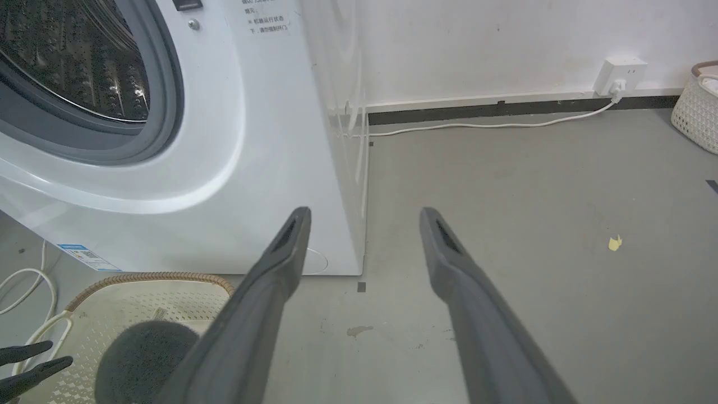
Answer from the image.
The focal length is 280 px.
Input: Who's farther from the camera here, the spot at pixel (x=210, y=304) or the wall socket at (x=620, y=76)?
Output: Out of the spot at pixel (x=210, y=304) and the wall socket at (x=620, y=76), the one further from the camera is the wall socket at (x=620, y=76).
Input: Tell me the distance between the camera and the spot at pixel (x=484, y=147).
Output: The range from the camera to the spot at pixel (x=484, y=147) is 75.2 centimeters.
Input: Which is the closer of the two, the spot at pixel (x=267, y=225) or the spot at pixel (x=195, y=268)?
Output: Between the spot at pixel (x=267, y=225) and the spot at pixel (x=195, y=268), the one closer to the camera is the spot at pixel (x=267, y=225).
Input: So how far away from us is the spot at pixel (x=600, y=61) in this picture?
Output: The range from the camera to the spot at pixel (x=600, y=61) is 69.7 centimeters.
